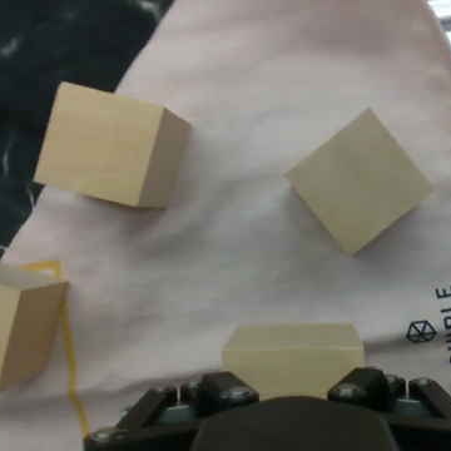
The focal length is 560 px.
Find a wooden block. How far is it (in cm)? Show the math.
Position in the image: (114, 143)
Opposite edges: (46, 130), (180, 165)
Span in pixels = √((180 − 46)² + (165 − 130)²) = 138 px
Physical span ≈ 8.0 cm
Distance from the camera = focal length × physical span / span in pixels = 560 × 8.0 / 138 = 32.5 cm
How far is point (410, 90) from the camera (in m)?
0.360
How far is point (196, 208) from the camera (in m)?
0.370
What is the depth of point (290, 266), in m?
0.366
